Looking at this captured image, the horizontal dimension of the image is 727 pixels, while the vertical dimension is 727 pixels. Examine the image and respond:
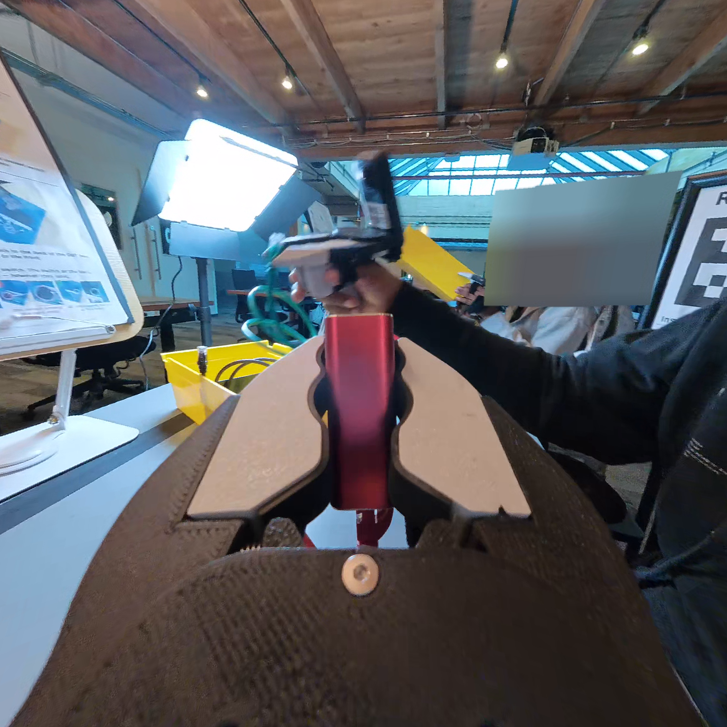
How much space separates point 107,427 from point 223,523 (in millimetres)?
563

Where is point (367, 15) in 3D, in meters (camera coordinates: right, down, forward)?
(0.044, -3.390, 3.011)

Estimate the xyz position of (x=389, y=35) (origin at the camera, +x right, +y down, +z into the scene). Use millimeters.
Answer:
(268, -3434, 3243)

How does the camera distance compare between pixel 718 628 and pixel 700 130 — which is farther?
pixel 700 130

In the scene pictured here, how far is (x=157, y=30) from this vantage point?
3.279 metres

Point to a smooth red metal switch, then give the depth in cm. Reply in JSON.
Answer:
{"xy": [359, 413], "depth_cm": 9.9}

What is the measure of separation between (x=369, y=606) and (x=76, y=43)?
575.7 cm

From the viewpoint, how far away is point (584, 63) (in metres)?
3.419

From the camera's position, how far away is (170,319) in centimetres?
205.6

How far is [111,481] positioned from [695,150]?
7181 mm

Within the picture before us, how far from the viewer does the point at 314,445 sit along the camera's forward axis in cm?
7.7

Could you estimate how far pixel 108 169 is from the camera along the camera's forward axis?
4.225m

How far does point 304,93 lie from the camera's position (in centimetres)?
427.7

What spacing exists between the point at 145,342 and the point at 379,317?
2.573m

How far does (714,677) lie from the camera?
7.55 inches

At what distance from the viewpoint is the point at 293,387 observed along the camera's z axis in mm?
96

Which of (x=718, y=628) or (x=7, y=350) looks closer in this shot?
(x=718, y=628)

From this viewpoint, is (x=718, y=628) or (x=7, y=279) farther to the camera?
(x=7, y=279)
